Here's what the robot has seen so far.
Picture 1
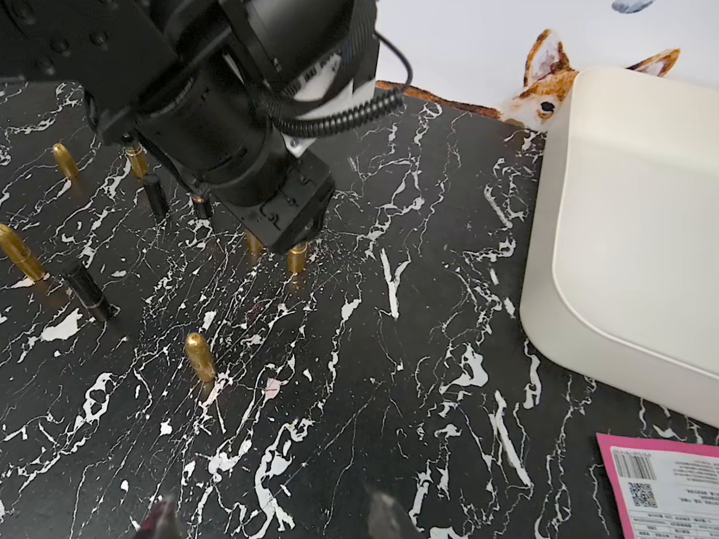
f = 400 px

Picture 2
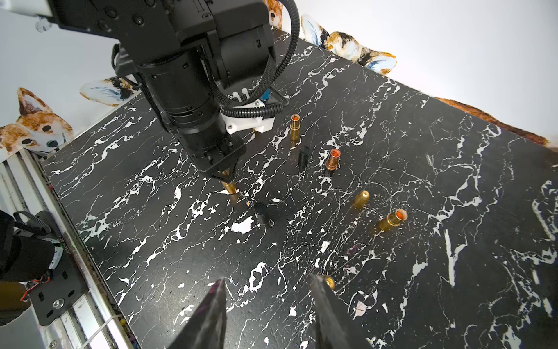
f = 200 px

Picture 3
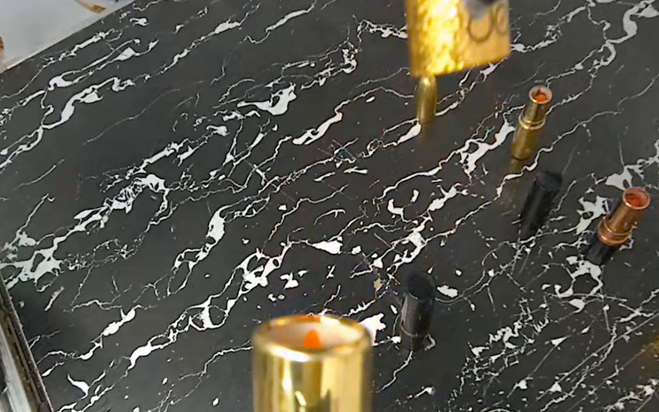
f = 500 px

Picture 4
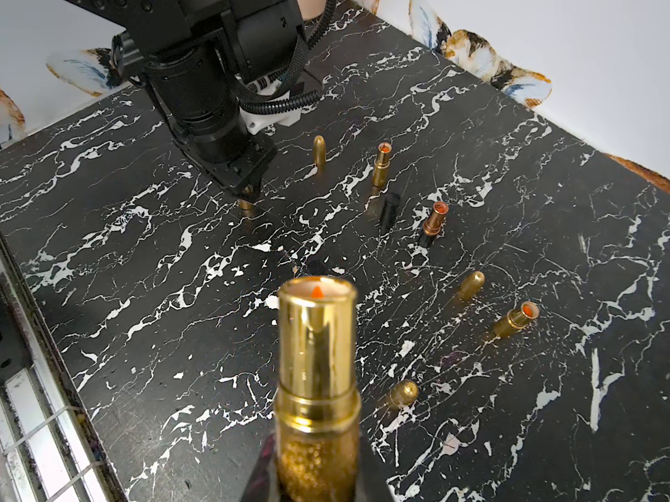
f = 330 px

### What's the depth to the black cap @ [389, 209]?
about 399 millimeters

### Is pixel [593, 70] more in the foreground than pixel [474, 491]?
no

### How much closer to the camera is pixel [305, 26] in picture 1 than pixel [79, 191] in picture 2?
239 millimeters

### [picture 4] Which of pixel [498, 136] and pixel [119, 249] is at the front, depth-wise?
pixel [119, 249]

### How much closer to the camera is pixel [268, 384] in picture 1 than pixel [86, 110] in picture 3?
166 millimeters

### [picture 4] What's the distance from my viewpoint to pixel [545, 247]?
about 421 millimeters

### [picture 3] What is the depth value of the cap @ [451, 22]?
about 97 millimeters

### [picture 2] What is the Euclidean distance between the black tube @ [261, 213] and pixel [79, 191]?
about 408 millimeters

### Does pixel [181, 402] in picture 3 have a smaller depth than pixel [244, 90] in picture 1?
no

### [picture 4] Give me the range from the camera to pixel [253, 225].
about 424 millimeters

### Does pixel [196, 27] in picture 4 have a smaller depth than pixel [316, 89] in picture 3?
yes

